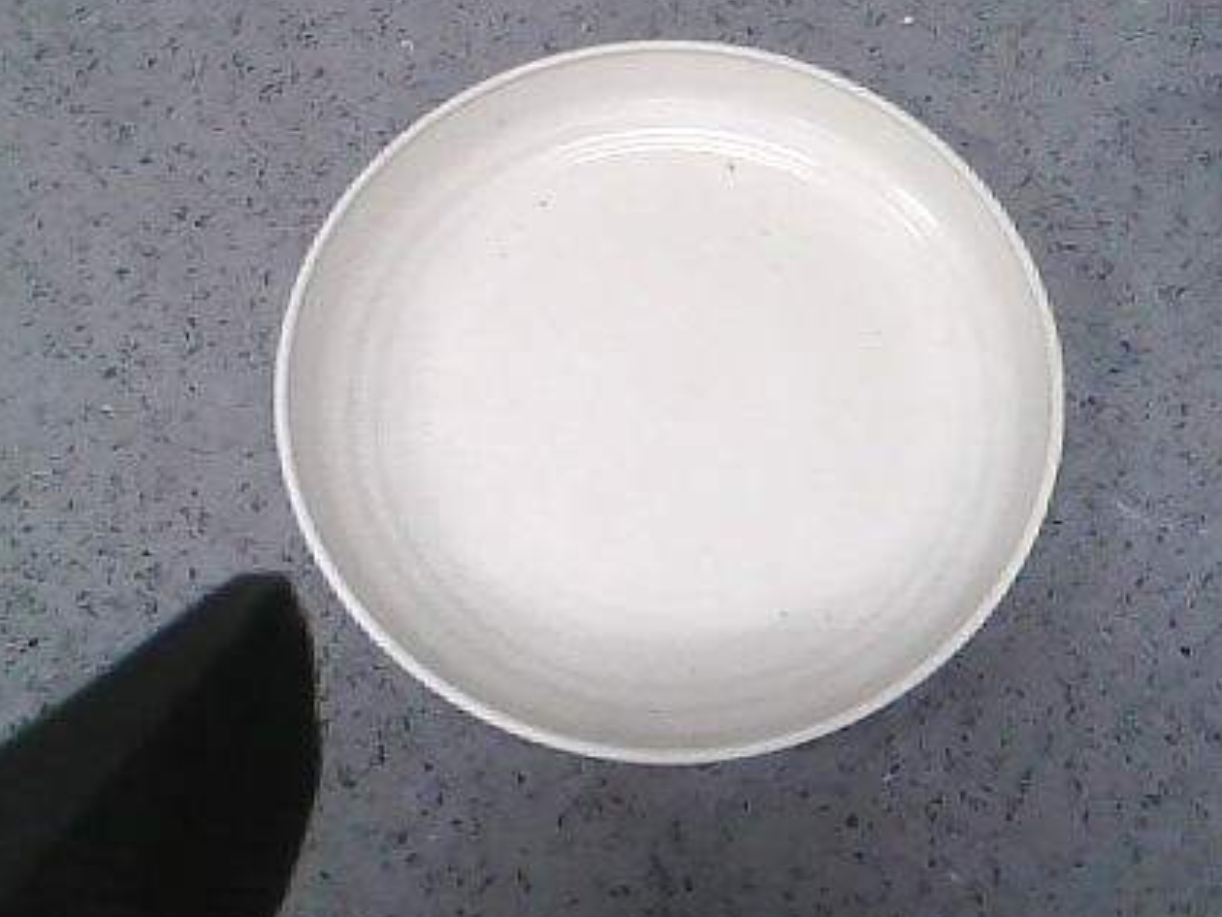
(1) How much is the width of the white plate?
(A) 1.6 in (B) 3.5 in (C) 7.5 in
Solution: C
